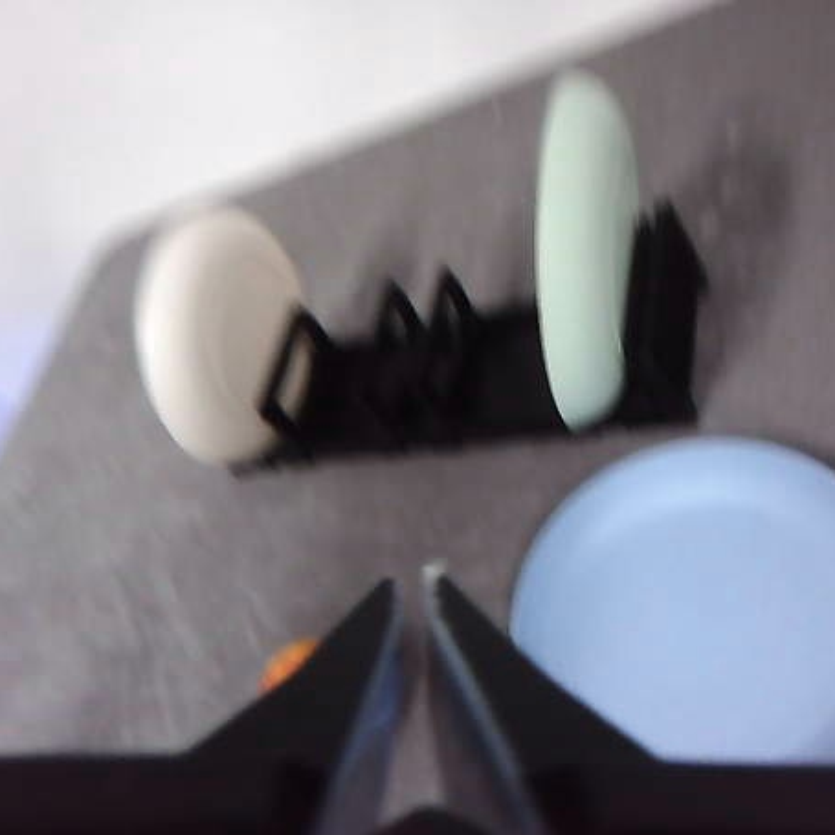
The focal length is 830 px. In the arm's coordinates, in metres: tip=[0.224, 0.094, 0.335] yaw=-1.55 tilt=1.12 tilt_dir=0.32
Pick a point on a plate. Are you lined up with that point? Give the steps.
Plate: pixel (716, 591)
Going straight down, the gripper lands: below the picture
Error right in the picture ~ -0.003 m
Error up in the picture ~ 0.148 m
Picture right, in the arm's axes = (cos(yaw), sin(yaw)) = (cos(-1.55), sin(-1.55)) = (0.021, -1.000)
Picture up, in the arm's axes = (-sin(yaw), cos(yaw)) = (1.000, 0.021)
Move = error right * picture right + error up * picture up = -0.003 * (0.021, -1.000) + 0.148 * (1.000, 0.021) = (0.148, 0.006) m
New position = tip + move = (0.224, 0.094) + (0.148, 0.006) = (0.372, 0.100) m
Distance to move = sqrt(0.148**2 + 0.006**2) = 0.148 m
Lined up (within 0.02 m)? 0.148 >= 0.02, so no
